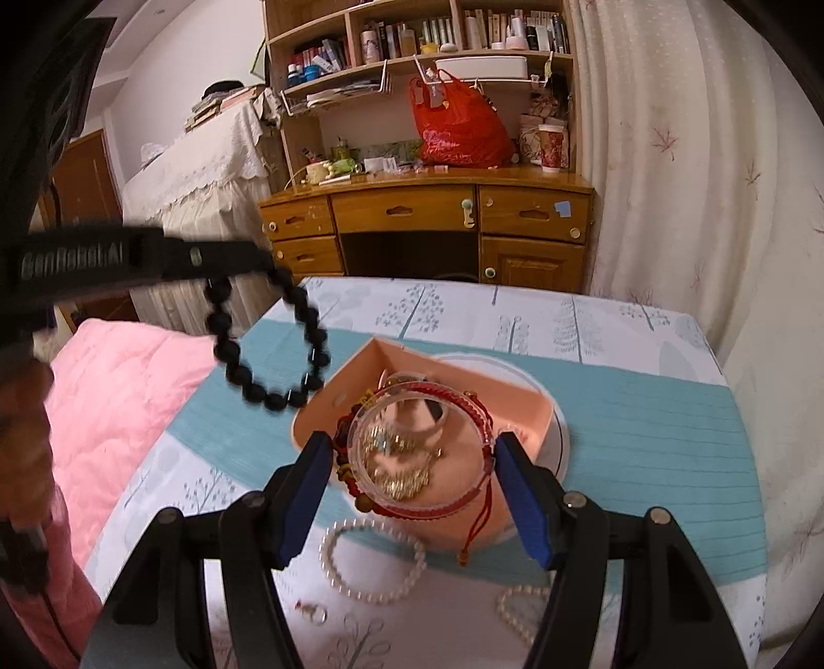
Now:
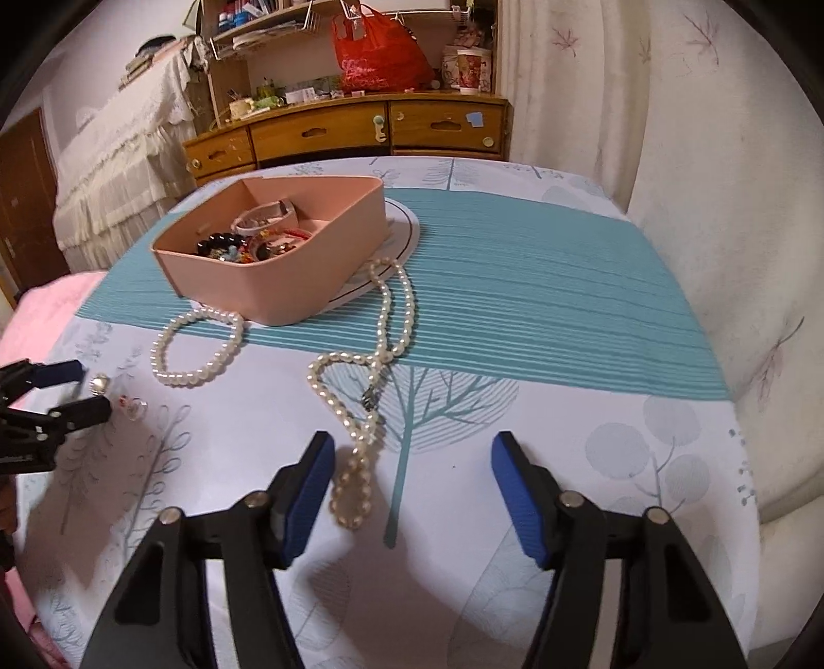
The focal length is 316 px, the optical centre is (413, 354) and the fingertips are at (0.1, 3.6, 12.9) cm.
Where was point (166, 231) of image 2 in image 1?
[305, 407]
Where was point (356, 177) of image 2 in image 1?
[523, 387]
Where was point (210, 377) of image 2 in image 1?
[401, 599]
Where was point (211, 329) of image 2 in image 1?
[377, 541]
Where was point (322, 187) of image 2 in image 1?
[481, 382]
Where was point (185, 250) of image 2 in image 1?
[327, 429]
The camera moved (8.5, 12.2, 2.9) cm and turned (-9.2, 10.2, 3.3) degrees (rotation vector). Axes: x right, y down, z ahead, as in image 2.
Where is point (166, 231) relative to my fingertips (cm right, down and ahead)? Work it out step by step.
In image 1: (305, 407)
Lens distortion: too large to triangulate
Estimated depth ≈ 19.5 cm
Right of the camera ≈ -21.4 cm
Down from the camera ≈ -10.7 cm
Offset = (right, down, depth) - fingertips = (-21.4, -10.7, 19.5) - (0.1, 3.6, 12.9) = (-21.5, -14.3, 6.6) cm
Between the fingers? no
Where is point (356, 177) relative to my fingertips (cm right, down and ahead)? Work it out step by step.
In image 1: (523, 387)
Lens distortion: too large to triangulate
Estimated depth ≈ 21.4 cm
Right of the camera ≈ -4.4 cm
Down from the camera ≈ -13.7 cm
Offset = (right, down, depth) - fingertips = (-4.4, -13.7, 21.4) - (0.1, 3.6, 12.9) = (-4.5, -17.3, 8.5) cm
Between the fingers? no
